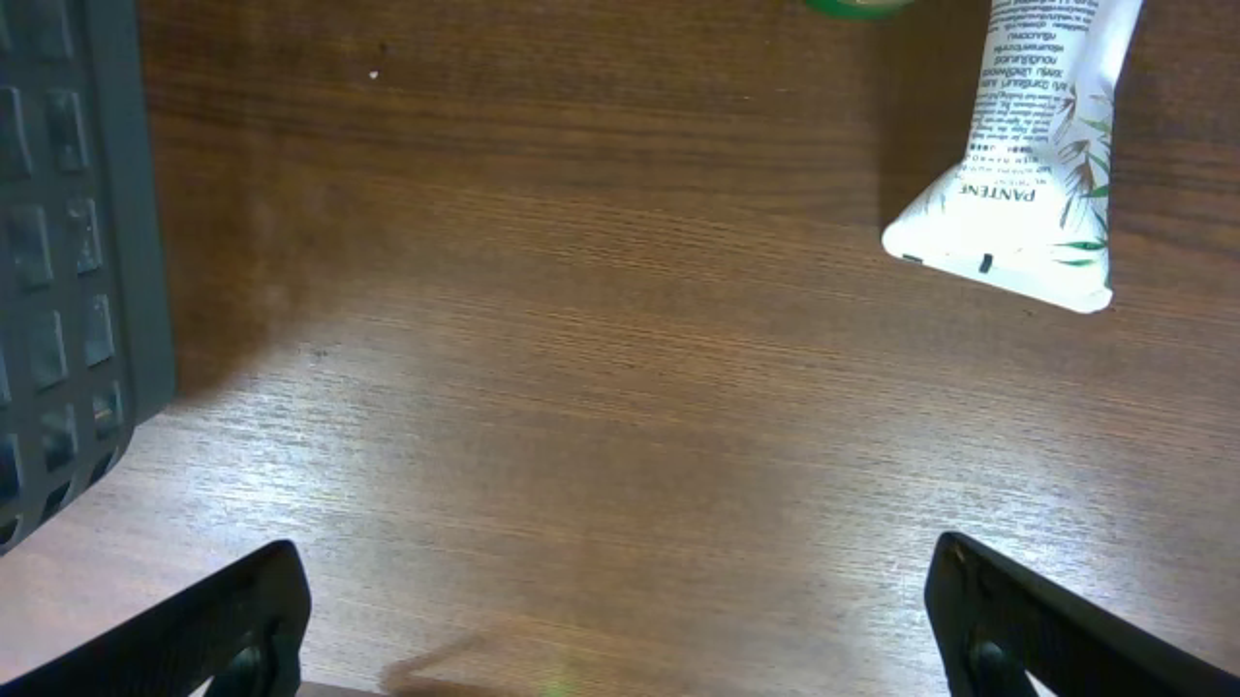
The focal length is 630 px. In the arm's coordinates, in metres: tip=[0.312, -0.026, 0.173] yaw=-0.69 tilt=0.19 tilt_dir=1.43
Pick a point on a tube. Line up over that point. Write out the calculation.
Tube: at (1004, 223)
Going straight down, the gripper lands at: (662, 304)
Error right in the image: about 0.113 m
Error up in the image: about 0.042 m
Image right, in the arm's axes = (cos(yaw), sin(yaw)) = (cos(-0.69), sin(-0.69)) = (0.771, -0.637)
Image up, in the arm's axes = (-sin(yaw), cos(yaw)) = (0.637, 0.771)
Move = error right * image right + error up * image up = 0.113 * (0.771, -0.637) + 0.042 * (0.637, 0.771) = (0.114, -0.040) m
New position = tip + move = (0.312, -0.026) + (0.114, -0.040) = (0.426, -0.066) m
Length of the move = sqrt(0.114^2 + (-0.040)^2) = 0.121 m
Lined up already (within 0.02 m)? 0.121 >= 0.02, so no
